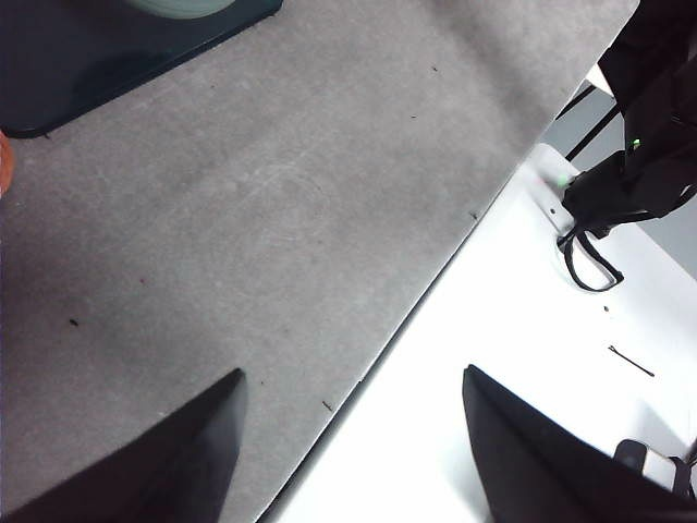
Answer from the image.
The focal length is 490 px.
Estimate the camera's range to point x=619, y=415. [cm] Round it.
around 43 cm
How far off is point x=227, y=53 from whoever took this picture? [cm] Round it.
around 39 cm
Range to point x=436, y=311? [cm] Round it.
around 39 cm
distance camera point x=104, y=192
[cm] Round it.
around 31 cm
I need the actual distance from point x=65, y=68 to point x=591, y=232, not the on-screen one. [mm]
around 471 mm
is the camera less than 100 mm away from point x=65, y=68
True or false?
false
